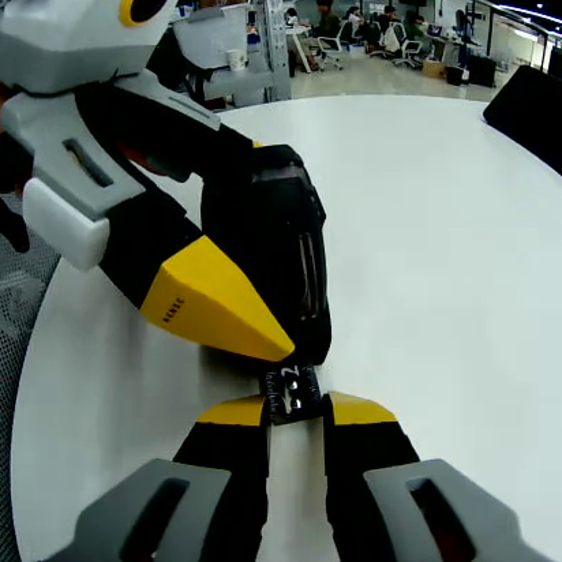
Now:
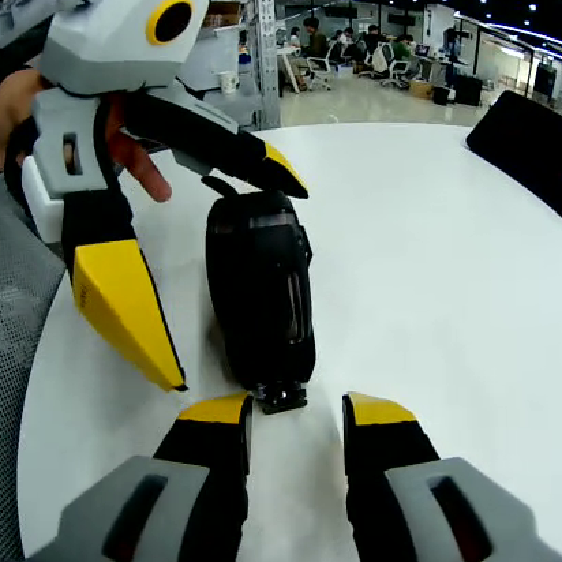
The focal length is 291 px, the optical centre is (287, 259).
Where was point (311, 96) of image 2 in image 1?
[323, 75]
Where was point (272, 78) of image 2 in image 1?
[281, 54]
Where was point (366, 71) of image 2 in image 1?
[378, 51]
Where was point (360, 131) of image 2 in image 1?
[374, 104]
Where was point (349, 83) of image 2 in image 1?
[361, 63]
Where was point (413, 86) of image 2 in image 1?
[427, 66]
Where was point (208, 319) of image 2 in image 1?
hidden
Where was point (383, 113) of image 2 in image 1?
[397, 92]
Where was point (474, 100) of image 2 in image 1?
[488, 81]
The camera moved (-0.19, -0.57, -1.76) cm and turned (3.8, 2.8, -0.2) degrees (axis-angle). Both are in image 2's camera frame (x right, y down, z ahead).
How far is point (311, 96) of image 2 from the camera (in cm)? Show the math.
Match in image 1: (323, 75)
Lens distortion: too large to triangulate
Estimated depth ≈ 356.3 cm
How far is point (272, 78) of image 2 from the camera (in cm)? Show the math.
Match in image 1: (281, 54)
Lens distortion: too large to triangulate
Estimated depth ≈ 77.3 cm
